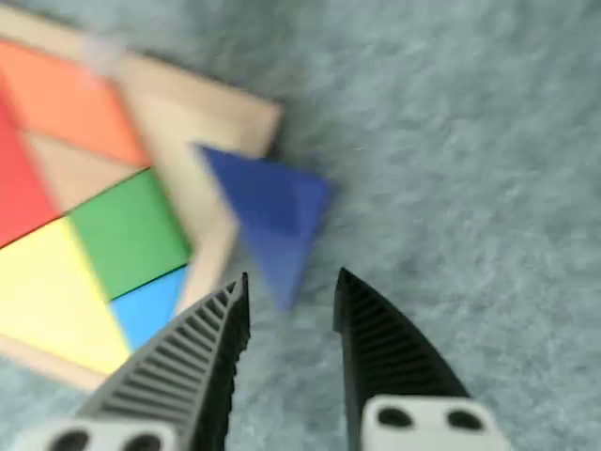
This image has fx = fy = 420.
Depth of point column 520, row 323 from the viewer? approx. 0.157 metres
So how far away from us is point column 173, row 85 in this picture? approx. 0.152 metres
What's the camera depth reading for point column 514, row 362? approx. 0.160 metres
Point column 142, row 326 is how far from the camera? approx. 0.168 metres
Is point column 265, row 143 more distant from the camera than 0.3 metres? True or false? false
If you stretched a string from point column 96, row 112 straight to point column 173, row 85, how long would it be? approx. 0.030 metres
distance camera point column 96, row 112 approx. 0.155 metres
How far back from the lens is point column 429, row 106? approx. 0.147 metres
